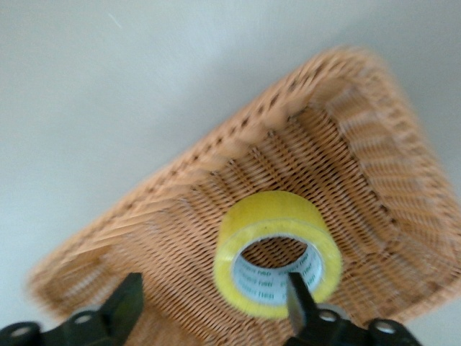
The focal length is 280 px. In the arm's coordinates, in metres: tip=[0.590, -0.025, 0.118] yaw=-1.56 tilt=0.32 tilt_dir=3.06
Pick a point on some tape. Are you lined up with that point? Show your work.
Tape: at (255, 290)
Where the gripper would land: (225, 193)
Gap right in the image ≈ 0.028 m
Gap up in the image ≈ -0.085 m
Image right, in the arm's axes = (cos(yaw), sin(yaw)) = (cos(-1.56), sin(-1.56)) = (0.011, -1.000)
Image up, in the arm's axes = (-sin(yaw), cos(yaw)) = (1.000, 0.011)
Move = gap right × image right + gap up × image up = 0.028 × (0.011, -1.000) + (-0.085) × (1.000, 0.011) = (-0.085, -0.029) m
Goal = tip + move = (0.590, -0.025) + (-0.085, -0.029) = (0.505, -0.054) m
Length of the move = √((-0.085)² + (-0.029)²) = 0.090 m
Lined up (within 0.02 m)? 0.090 ≥ 0.02, so no
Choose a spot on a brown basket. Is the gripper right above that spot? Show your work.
Brown basket: at (332, 136)
Where the gripper would land: (225, 193)
Gap right in the image ≈ 0.097 m
Gap up in the image ≈ 0.054 m
Image right, in the arm's axes = (cos(yaw), sin(yaw)) = (cos(-1.56), sin(-1.56)) = (0.011, -1.000)
Image up, in the arm's axes = (-sin(yaw), cos(yaw)) = (1.000, 0.011)
Move = gap right × image right + gap up × image up = 0.097 × (0.011, -1.000) + 0.054 × (1.000, 0.011) = (0.055, -0.096) m
Goal = tip + move = (0.590, -0.025) + (0.055, -0.096) = (0.645, -0.121) m
Length of the move = √(0.055² + (-0.096)²) = 0.111 m
Lined up (within 0.02 m)? 0.111 ≥ 0.02, so no
